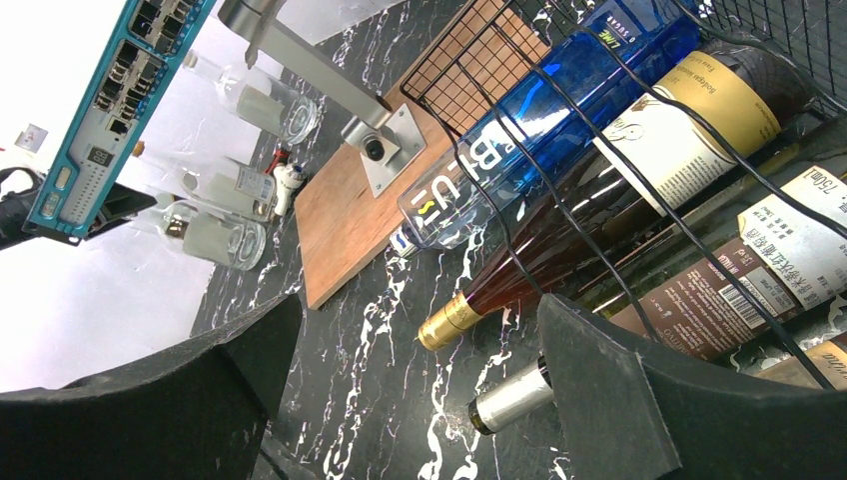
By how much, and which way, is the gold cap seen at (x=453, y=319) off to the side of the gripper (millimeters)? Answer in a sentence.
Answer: The left/right displacement of the gold cap seen at (x=453, y=319) relative to the tool tip is 29 mm to the right.
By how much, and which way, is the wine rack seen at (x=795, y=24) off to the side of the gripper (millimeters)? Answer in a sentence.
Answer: The left/right displacement of the wine rack seen at (x=795, y=24) relative to the tool tip is 268 mm to the right.
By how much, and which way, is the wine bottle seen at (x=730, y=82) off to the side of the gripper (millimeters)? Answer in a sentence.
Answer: The left/right displacement of the wine bottle seen at (x=730, y=82) relative to the tool tip is 181 mm to the right.
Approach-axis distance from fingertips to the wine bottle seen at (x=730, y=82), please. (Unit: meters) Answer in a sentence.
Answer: In the gripper's forward direction, the gap from the tips to the wine bottle seen at (x=730, y=82) measures 0.147 m.
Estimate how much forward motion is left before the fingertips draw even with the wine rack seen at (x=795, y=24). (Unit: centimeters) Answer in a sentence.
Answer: Only counting the approach direction, the wine rack seen at (x=795, y=24) is forward of the fingertip plane by 23.0 cm.
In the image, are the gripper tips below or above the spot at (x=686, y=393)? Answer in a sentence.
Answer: The gripper tips appear above the spot at (x=686, y=393) in the image.
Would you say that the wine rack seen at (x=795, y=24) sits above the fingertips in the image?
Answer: Yes.
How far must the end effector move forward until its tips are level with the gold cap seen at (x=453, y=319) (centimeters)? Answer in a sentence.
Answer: The forward distance from the fingertips along the tool axis to the gold cap seen at (x=453, y=319) is 10.9 cm.
